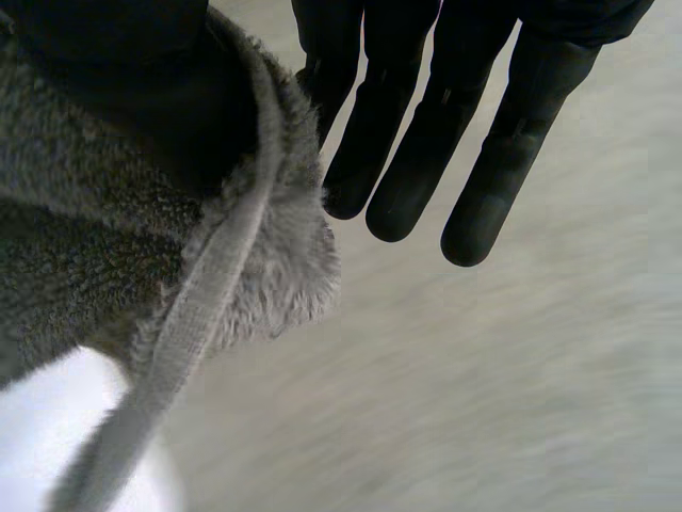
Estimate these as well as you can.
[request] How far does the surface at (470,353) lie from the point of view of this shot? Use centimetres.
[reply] 54.9
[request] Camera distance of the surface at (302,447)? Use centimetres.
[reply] 57.8
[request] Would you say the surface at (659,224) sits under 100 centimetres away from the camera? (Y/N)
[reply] Y.
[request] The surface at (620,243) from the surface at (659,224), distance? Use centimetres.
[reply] 5.2
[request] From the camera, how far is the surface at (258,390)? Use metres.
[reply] 0.572
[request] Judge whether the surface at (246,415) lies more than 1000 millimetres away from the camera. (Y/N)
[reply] N.
